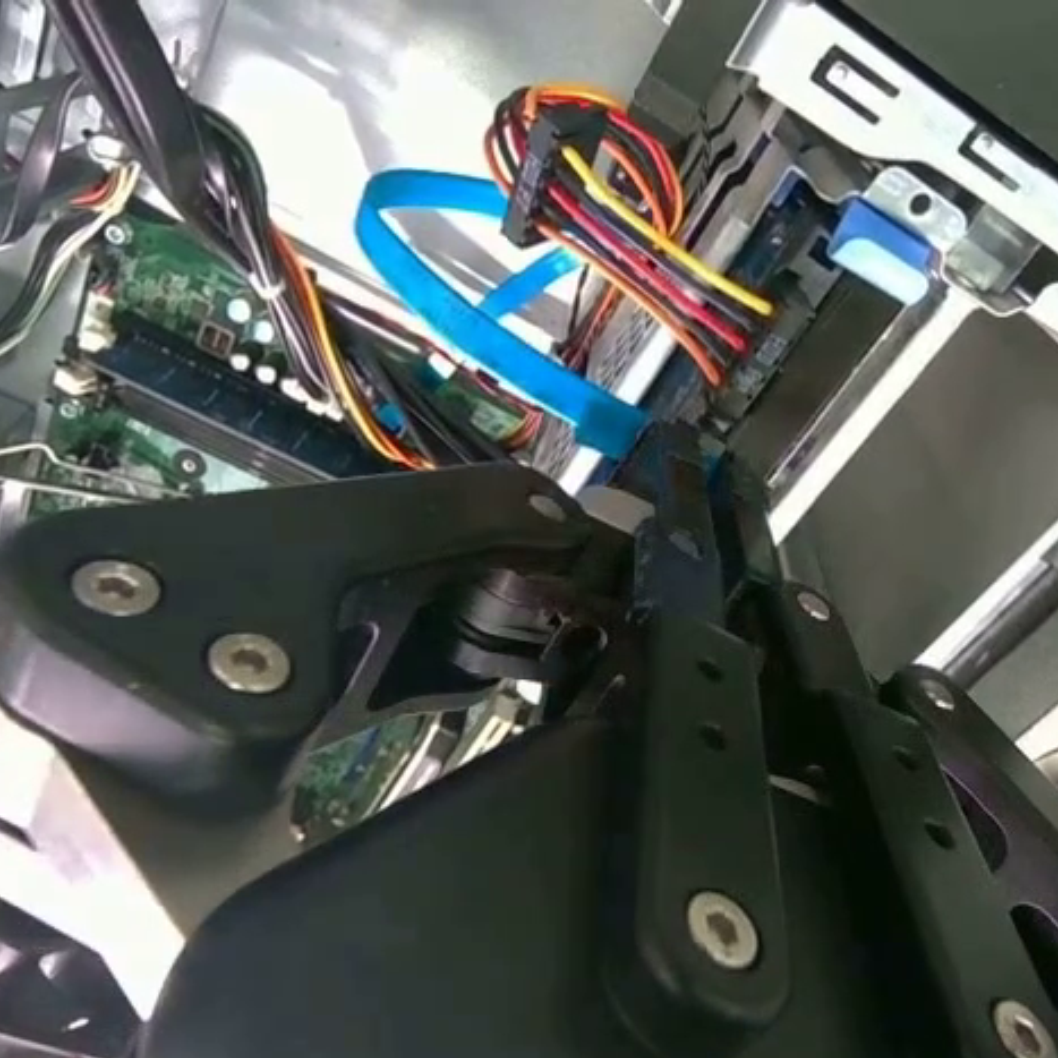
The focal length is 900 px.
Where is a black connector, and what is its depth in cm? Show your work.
Position in the image: (560, 125)
Endpoints: (514, 240), (581, 106)
Size in the image = sqrt((581 - 514)^2 + (240 - 106)^2) = 150 px
Physical size ≈ 2.4 cm
Depth = focal length * physical size / size in the image = 900 * 2.4 / 150 = 14.4 cm
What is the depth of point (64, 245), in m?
0.282
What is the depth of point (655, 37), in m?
0.267
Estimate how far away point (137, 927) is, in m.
0.064
